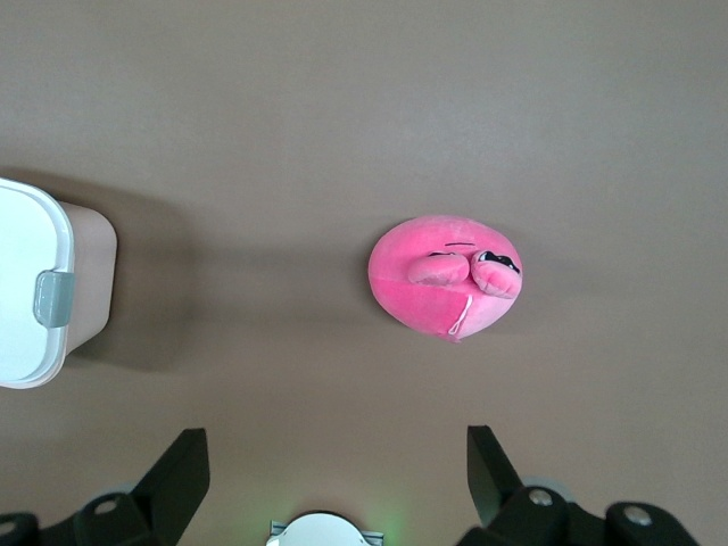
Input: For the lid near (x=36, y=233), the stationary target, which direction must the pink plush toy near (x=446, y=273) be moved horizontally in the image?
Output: Left.
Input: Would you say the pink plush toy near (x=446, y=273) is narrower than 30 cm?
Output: Yes.
